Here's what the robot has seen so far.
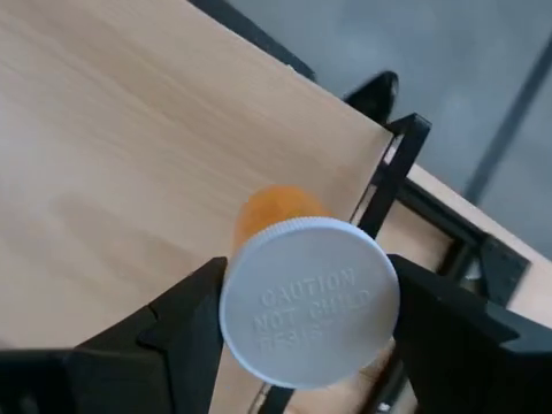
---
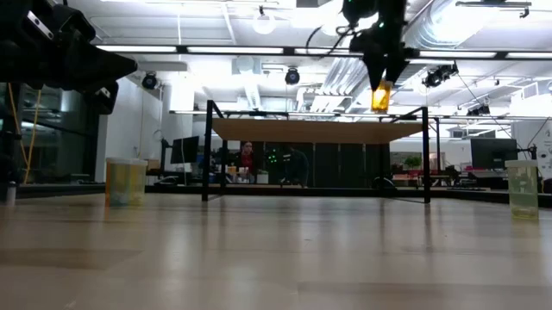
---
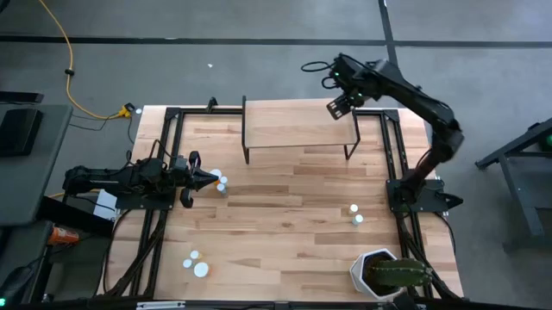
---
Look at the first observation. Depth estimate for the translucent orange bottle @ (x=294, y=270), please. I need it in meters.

0.09 m

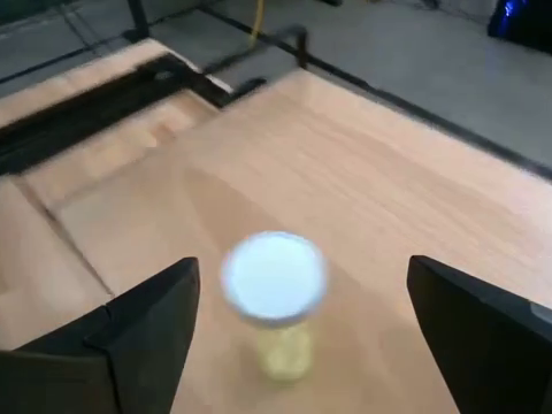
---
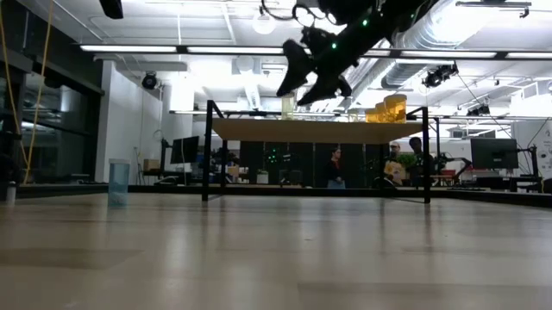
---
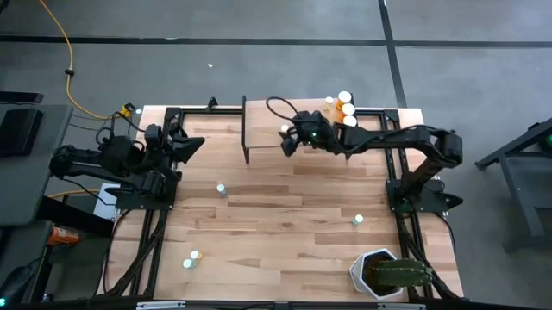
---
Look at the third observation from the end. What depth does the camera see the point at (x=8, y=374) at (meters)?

0.04 m

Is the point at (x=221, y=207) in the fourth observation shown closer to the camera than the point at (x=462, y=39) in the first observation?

yes

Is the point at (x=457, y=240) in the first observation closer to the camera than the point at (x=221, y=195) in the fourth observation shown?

no

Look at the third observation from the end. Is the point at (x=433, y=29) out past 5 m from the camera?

no

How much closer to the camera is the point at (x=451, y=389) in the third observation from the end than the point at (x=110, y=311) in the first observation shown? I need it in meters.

0.10 m

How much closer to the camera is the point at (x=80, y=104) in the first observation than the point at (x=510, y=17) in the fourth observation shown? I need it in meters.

1.99 m

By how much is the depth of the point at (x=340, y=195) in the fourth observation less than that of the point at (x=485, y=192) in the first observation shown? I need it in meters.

1.17 m

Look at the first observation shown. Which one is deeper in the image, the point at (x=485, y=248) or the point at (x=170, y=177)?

the point at (x=485, y=248)

